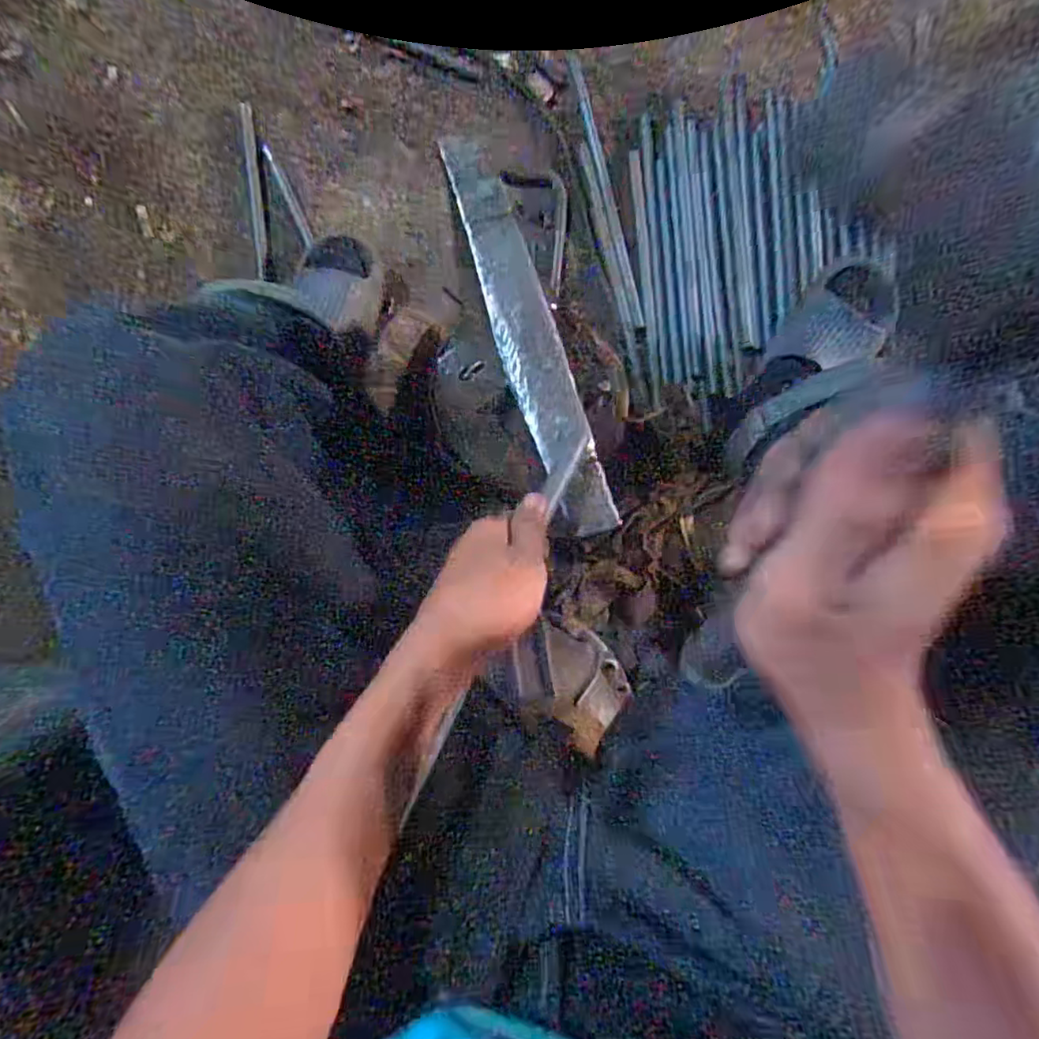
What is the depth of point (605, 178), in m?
0.759
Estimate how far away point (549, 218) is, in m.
0.768
